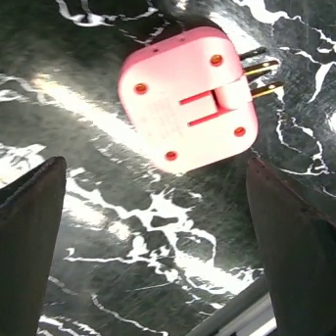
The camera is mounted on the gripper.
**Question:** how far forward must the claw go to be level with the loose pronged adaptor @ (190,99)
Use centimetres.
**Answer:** 4.0 centimetres

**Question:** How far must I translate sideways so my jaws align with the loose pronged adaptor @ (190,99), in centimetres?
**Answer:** right: 1.6 centimetres

